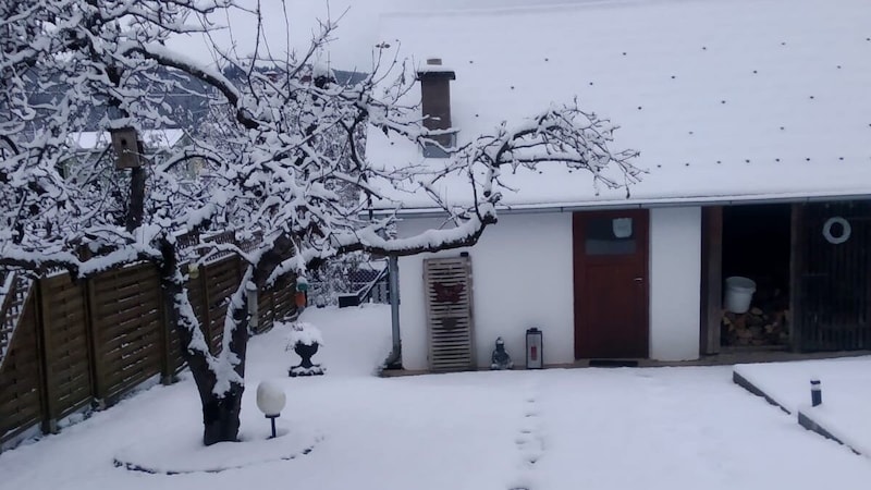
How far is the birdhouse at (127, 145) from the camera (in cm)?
582.4
